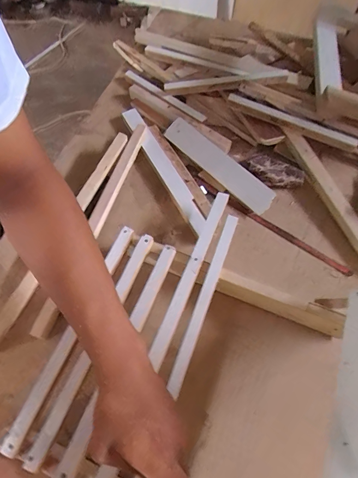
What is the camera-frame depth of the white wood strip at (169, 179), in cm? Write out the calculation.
Opposite edges: (129, 110), (201, 229)
True size across the view ≈ 25.3 cm
Apparent size = √((201 - 129)² + (229 - 110)²) = 139 px
Focal length ≈ 310 px
Depth = focal length · true size / apparent size = 310 · 25.3 / 139 = 56.4 cm
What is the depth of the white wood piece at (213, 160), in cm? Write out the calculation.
Opposite edges: (169, 126), (269, 207)
True size across the view ≈ 23.6 cm
Apparent size = √((269 - 169)² + (207 - 126)²) = 129 px
Depth = focal length · true size / apparent size = 310 · 23.6 / 129 = 56.7 cm
